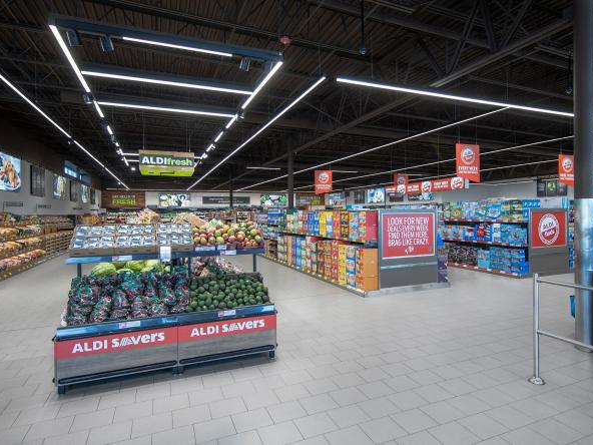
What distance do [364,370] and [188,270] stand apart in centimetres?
300

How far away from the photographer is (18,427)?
3.07 m

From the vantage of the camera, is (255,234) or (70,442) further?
(255,234)

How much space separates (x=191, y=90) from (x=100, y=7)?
13.3ft

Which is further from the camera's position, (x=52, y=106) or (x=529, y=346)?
(x=52, y=106)

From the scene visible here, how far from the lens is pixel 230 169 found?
24.7 metres

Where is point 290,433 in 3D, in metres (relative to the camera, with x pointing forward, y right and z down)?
(2.76, -0.03, 1.59)

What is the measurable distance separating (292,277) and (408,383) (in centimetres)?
672

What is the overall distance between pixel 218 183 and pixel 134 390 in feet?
98.3

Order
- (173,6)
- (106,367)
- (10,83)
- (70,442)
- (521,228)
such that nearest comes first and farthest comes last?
(70,442) → (106,367) → (173,6) → (10,83) → (521,228)

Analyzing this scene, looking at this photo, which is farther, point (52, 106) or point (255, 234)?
point (52, 106)

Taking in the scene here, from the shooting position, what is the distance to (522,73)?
885 centimetres

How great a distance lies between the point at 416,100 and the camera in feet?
33.9

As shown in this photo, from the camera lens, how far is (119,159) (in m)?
23.3

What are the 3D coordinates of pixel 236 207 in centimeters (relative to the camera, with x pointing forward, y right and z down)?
(3648, -563, -141)

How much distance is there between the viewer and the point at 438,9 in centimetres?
568

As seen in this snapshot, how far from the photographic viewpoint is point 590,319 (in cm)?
399

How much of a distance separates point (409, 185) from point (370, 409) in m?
18.7

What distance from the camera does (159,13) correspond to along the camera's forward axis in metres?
6.13

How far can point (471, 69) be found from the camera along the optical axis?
19.9 feet

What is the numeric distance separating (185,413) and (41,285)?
8408 millimetres

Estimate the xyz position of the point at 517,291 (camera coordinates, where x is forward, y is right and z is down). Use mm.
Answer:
(7383, 4793, 1487)

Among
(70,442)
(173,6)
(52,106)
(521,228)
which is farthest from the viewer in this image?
(52,106)
